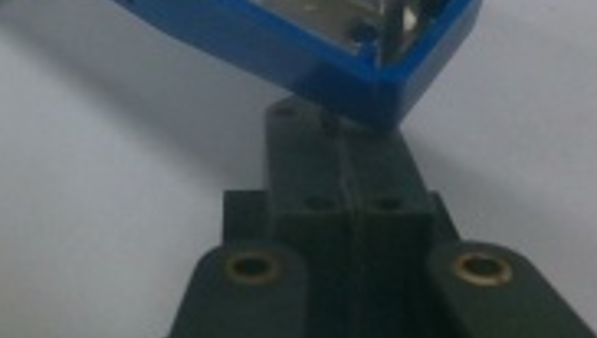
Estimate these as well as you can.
**What distance separates the spot at (201, 44) from the camera, in mm? No need to be exact.**
102 millimeters.

**Work out how far the spot at (329, 106) is from the camera's viewpoint. Report lengths in mm. No need to be exact.**
81 millimeters.

**Which of the spot at (250, 267) and the spot at (4, 280) is the camera farther from?**
The spot at (4, 280).

